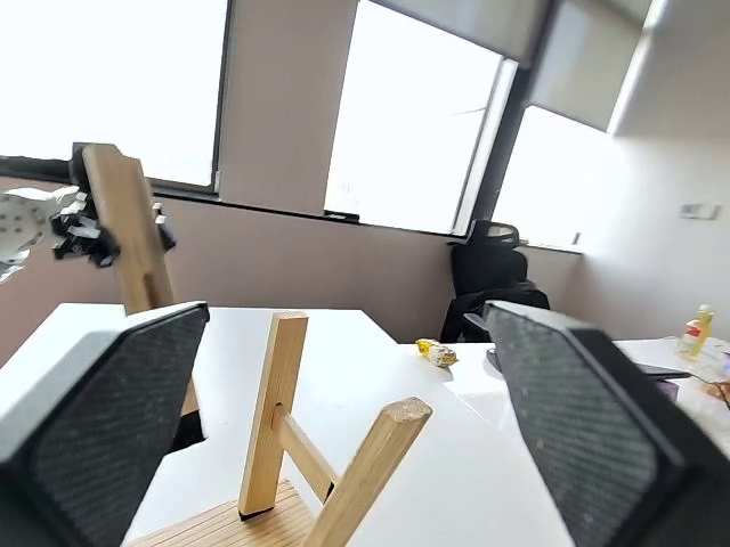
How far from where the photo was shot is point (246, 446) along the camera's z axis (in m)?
0.48

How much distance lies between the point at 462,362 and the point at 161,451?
842mm

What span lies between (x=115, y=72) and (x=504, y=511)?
169.1cm

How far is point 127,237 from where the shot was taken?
0.27m

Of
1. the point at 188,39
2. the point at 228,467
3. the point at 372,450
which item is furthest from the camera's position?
the point at 188,39

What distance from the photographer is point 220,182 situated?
54.25 inches

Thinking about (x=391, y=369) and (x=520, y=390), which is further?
(x=391, y=369)

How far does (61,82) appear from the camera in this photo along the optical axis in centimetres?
118.6

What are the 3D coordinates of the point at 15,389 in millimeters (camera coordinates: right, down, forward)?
(-488, 138, 493)

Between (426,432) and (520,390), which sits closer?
(520,390)

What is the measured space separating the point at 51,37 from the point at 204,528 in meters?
1.62

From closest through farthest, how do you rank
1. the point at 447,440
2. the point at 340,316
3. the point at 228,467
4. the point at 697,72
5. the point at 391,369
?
the point at 228,467, the point at 447,440, the point at 391,369, the point at 340,316, the point at 697,72

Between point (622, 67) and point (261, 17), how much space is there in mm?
2021

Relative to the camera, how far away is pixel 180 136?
1362 mm

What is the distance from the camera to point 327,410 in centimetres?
58.2

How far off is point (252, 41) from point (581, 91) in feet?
5.84

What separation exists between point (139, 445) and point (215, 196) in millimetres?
1496

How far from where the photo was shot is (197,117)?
4.463 ft

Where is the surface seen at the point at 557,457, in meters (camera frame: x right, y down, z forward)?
(0.040, 0.032, 0.068)

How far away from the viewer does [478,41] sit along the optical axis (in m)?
1.65

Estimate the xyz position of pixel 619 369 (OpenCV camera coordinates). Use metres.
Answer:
(0.045, 0.013, 0.059)

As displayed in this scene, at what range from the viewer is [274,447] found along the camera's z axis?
0.979 ft

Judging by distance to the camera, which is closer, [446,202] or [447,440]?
[447,440]
